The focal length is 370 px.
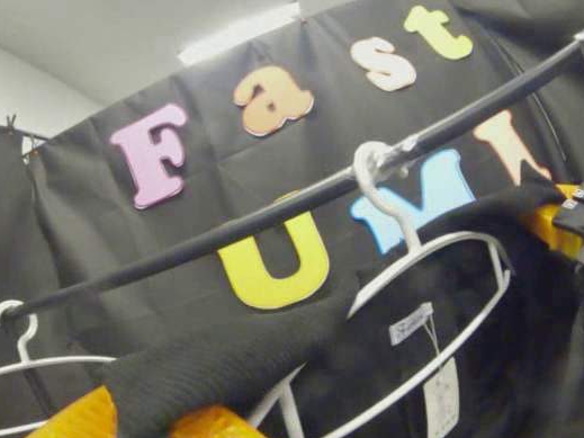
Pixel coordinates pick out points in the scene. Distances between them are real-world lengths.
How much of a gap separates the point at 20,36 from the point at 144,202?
1.876 metres

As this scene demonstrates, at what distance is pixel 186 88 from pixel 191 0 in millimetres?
1392

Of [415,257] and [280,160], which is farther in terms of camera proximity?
[280,160]

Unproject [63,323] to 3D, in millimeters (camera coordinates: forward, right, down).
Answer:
(967, -713, 419)

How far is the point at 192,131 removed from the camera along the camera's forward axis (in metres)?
1.099

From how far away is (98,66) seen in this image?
2.186 metres

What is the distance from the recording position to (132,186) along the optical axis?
107.8cm

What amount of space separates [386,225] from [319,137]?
1.113ft

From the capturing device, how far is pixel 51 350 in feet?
2.837

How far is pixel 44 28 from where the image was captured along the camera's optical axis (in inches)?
64.07

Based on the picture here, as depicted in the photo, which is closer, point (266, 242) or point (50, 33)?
point (266, 242)

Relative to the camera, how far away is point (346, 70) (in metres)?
1.050

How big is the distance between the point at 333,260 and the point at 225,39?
7.386 feet

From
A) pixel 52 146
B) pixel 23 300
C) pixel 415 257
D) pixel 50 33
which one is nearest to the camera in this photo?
pixel 415 257

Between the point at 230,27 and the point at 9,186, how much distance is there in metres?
2.067

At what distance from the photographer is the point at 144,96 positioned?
3.752ft

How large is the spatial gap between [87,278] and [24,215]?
356 millimetres

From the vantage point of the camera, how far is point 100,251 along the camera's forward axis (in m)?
1.038

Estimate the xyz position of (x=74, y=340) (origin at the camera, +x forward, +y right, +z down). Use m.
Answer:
(0.950, -0.655, 0.472)

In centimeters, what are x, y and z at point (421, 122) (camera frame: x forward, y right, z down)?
(95.0, 39.0, -28.3)

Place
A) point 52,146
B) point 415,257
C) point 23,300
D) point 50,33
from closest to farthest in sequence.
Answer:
point 415,257 < point 23,300 < point 52,146 < point 50,33

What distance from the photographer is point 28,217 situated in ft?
3.272

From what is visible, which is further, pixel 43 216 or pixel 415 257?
pixel 43 216
